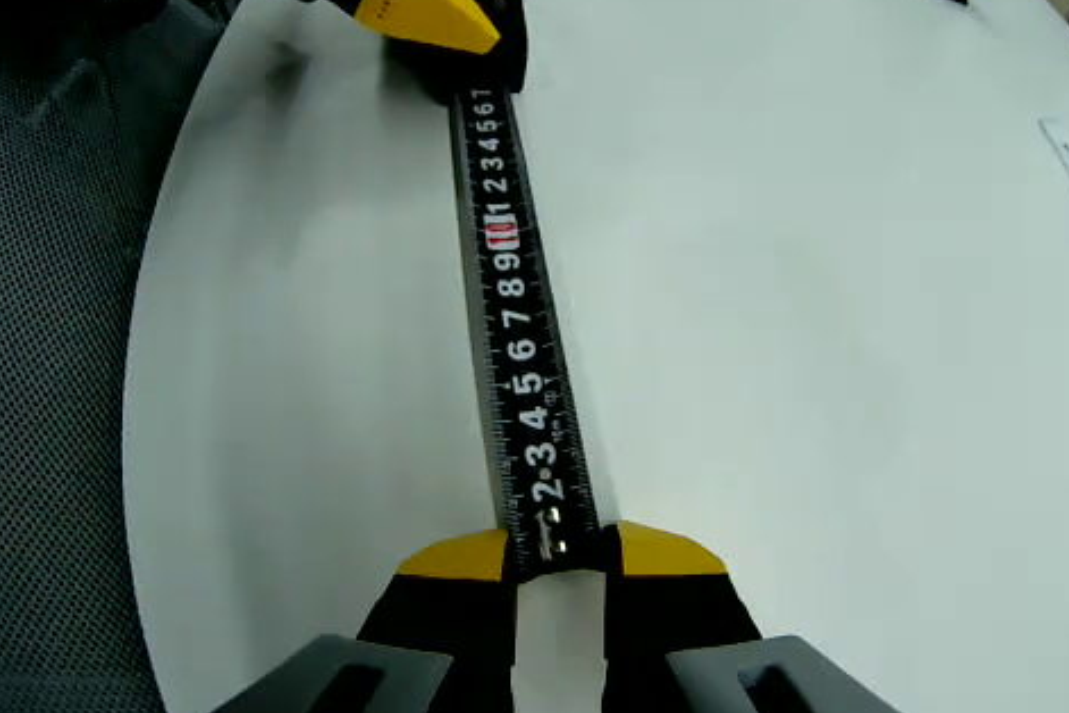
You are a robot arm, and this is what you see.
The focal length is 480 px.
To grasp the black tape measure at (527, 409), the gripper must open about 24 mm.
